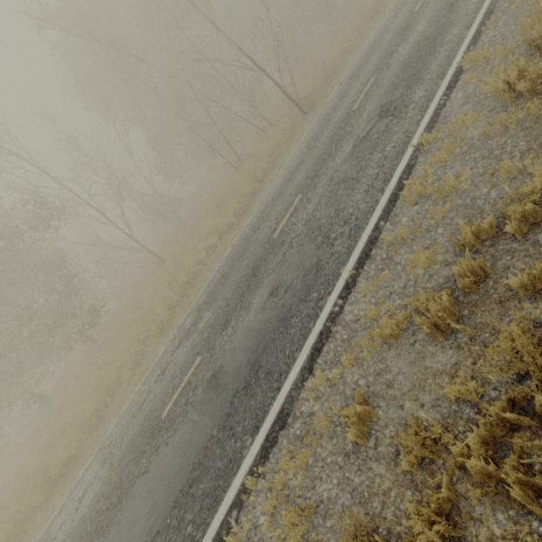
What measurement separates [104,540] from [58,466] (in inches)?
264

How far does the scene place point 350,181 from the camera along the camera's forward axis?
8285 millimetres

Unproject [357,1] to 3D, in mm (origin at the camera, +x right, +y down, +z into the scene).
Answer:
(6396, -19707, 27040)

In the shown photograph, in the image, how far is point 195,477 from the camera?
6.01 meters

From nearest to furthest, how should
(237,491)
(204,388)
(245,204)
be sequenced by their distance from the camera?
(237,491) < (204,388) < (245,204)

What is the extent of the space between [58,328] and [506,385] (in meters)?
21.7

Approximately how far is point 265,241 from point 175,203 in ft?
52.1

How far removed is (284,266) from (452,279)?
13.6 ft

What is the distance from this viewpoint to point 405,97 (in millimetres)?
8809

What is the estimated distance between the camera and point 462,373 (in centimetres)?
343

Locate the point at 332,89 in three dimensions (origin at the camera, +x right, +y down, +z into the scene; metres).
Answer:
(2.85, -8.24, 16.79)

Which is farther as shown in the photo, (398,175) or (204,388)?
(204,388)

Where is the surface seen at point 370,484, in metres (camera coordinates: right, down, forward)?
(1.04, 2.21, 3.78)

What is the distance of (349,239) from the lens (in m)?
6.84

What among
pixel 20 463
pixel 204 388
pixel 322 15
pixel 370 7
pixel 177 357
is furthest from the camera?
pixel 322 15

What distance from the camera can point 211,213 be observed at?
19672 millimetres

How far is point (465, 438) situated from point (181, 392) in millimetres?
6438

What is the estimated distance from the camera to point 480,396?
3.40 m

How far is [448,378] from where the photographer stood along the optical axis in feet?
12.4

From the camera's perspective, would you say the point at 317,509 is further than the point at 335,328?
No

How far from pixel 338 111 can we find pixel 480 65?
577 cm

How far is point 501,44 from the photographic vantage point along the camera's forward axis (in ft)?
23.2
